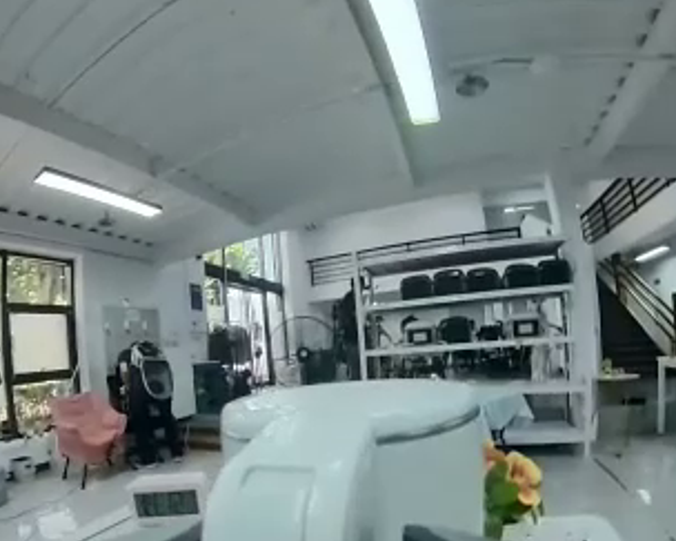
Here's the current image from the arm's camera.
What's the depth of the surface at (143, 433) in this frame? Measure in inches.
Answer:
~122.6 in.
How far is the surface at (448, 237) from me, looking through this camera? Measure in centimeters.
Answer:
~828.6 cm.
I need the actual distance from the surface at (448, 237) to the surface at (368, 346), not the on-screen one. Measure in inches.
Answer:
~228.0 in.
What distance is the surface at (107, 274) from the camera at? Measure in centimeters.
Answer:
~411.6 cm.
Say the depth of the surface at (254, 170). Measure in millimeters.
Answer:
~3397 mm.
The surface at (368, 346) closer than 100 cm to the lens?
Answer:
No.
